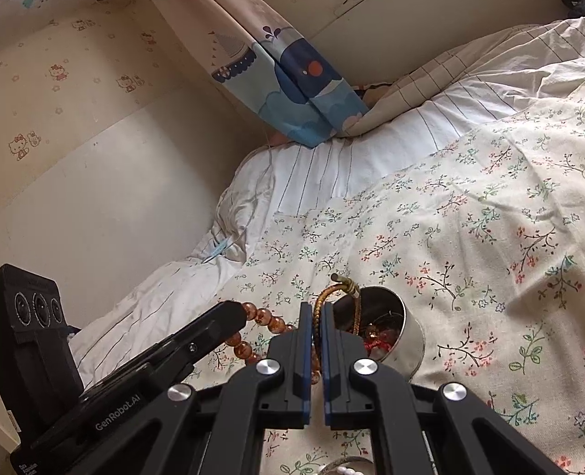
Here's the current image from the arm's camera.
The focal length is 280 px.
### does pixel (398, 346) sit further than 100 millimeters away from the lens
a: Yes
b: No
a

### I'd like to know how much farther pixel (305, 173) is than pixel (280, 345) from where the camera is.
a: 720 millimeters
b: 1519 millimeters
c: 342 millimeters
a

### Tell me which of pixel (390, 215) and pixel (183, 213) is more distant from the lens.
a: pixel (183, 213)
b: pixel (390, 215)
a

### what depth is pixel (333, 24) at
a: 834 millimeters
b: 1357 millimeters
a

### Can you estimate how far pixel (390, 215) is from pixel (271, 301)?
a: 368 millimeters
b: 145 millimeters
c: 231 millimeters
c

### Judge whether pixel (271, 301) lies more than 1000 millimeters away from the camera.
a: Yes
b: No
b

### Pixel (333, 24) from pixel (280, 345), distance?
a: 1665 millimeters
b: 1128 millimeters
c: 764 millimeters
b

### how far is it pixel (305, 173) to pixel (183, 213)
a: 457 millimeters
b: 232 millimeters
a

